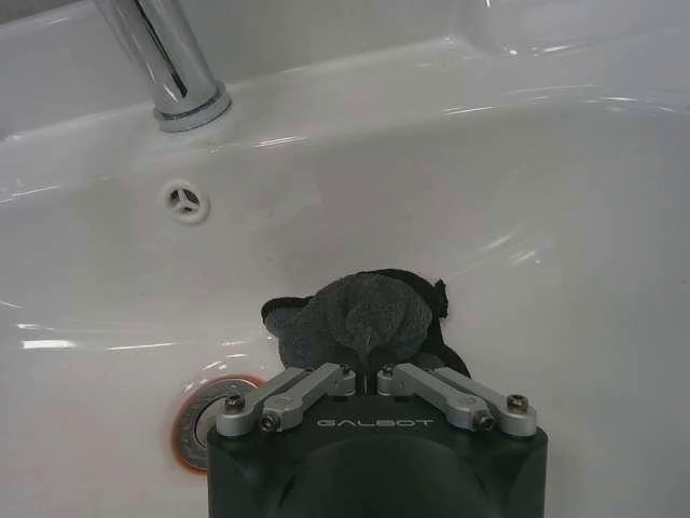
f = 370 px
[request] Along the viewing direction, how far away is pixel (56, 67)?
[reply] about 247 millimeters
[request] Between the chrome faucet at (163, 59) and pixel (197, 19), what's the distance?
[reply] about 34 millimeters
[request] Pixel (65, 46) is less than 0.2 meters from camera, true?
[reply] nope
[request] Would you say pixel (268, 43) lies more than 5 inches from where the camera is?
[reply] yep
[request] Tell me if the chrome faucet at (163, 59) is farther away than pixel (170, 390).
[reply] nope
